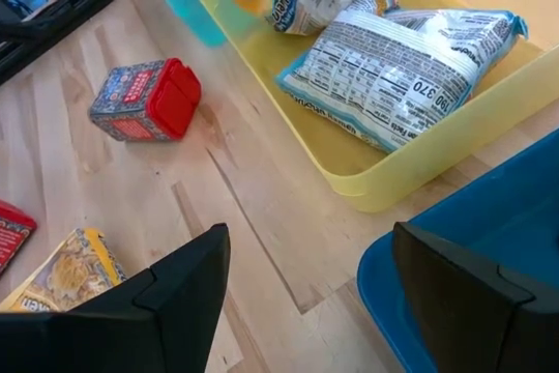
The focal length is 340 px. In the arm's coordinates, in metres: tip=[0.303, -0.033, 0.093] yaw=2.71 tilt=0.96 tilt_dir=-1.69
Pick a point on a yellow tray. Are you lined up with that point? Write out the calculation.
Yellow tray: at (373, 176)
Going straight down, the gripper lands at: (348, 272)
Gap right in the picture ≈ 0.014 m
Gap up in the picture ≈ 0.046 m
Picture right, in the arm's axes = (cos(yaw), sin(yaw)) = (cos(2.71), sin(2.71)) = (-0.908, 0.418)
Picture up, in the arm's axes = (-sin(yaw), cos(yaw)) = (-0.418, -0.908)
Move = gap right × picture right + gap up × picture up = 0.014 × (-0.908, 0.418) + 0.046 × (-0.418, -0.908) = (-0.032, -0.036) m
Goal = tip + move = (0.303, -0.033) + (-0.032, -0.036) = (0.271, -0.069) m
Distance to move = √((-0.032)² + (-0.036)²) = 0.048 m
Lined up (within 0.02 m)? 0.048 ≥ 0.02, so no
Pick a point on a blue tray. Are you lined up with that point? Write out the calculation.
Blue tray: at (506, 217)
Going straight down, the gripper lands at: (348, 272)
Gap right in the picture ≈ 0.074 m
Gap up in the picture ≈ 0.036 m
Picture right, in the arm's axes = (cos(yaw), sin(yaw)) = (cos(2.71), sin(2.71)) = (-0.908, 0.418)
Picture up, in the arm's axes = (-sin(yaw), cos(yaw)) = (-0.418, -0.908)
Move = gap right × picture right + gap up × picture up = 0.074 × (-0.908, 0.418) + 0.036 × (-0.418, -0.908) = (-0.082, -0.002) m
Goal = tip + move = (0.303, -0.033) + (-0.082, -0.002) = (0.221, -0.035) m
Distance to move = √((-0.082)² + (-0.002)²) = 0.082 m
Lined up (within 0.02 m)? 0.082 ≥ 0.02, so no
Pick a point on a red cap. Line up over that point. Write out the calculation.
Red cap: at (172, 103)
Going straight down, the gripper lands at: (348, 272)
Gap right in the picture ≈ -0.150 m
Gap up in the picture ≈ 0.172 m
Picture right, in the arm's axes = (cos(yaw), sin(yaw)) = (cos(2.71), sin(2.71)) = (-0.908, 0.418)
Picture up, in the arm's axes = (-sin(yaw), cos(yaw)) = (-0.418, -0.908)
Move = gap right × picture right + gap up × picture up = -0.150 × (-0.908, 0.418) + 0.172 × (-0.418, -0.908) = (0.064, -0.219) m
Goal = tip + move = (0.303, -0.033) + (0.064, -0.219) = (0.367, -0.252) m
Distance to move = √(0.064² + (-0.219)²) = 0.228 m
Lined up before the move (within 0.02 m)? 0.228 ≥ 0.02, so no
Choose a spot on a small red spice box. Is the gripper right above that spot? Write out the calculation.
Small red spice box: at (142, 109)
Going straight down, the gripper lands at: (348, 272)
Gap right in the picture ≈ -0.165 m
Gap up in the picture ≈ 0.157 m
Picture right, in the arm's axes = (cos(yaw), sin(yaw)) = (cos(2.71), sin(2.71)) = (-0.908, 0.418)
Picture up, in the arm's axes = (-sin(yaw), cos(yaw)) = (-0.418, -0.908)
Move = gap right × picture right + gap up × picture up = -0.165 × (-0.908, 0.418) + 0.157 × (-0.418, -0.908) = (0.084, -0.212) m
Goal = tip + move = (0.303, -0.033) + (0.084, -0.212) = (0.387, -0.245) m
Distance to move = √(0.084² + (-0.212)²) = 0.228 m
Lined up (within 0.02 m)? 0.228 ≥ 0.02, so no
